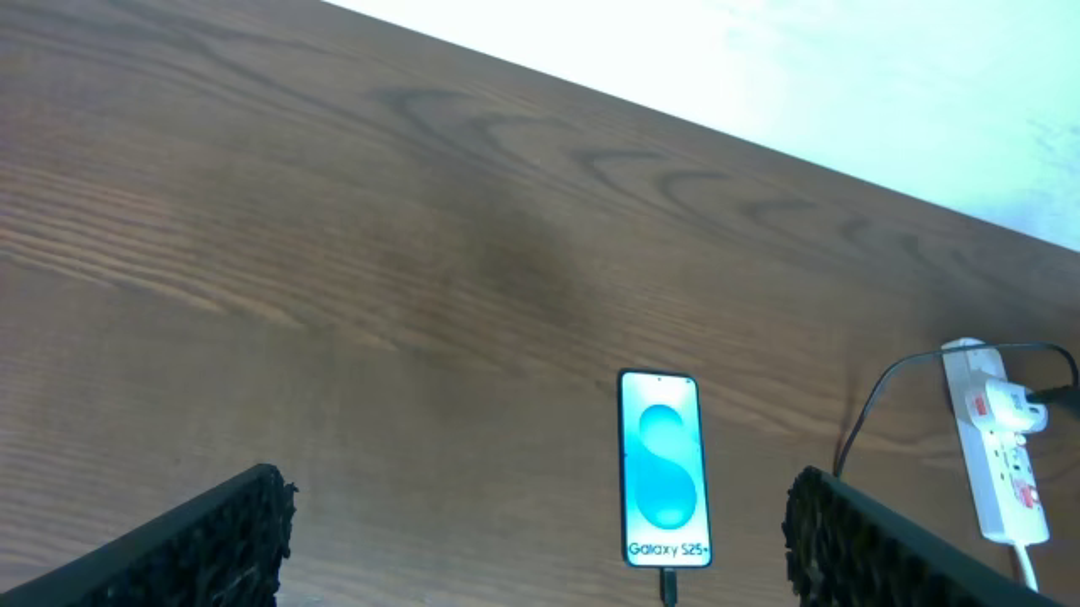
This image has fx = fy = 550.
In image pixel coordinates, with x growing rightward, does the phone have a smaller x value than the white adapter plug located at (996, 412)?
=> yes
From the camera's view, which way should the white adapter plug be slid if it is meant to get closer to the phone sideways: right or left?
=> left
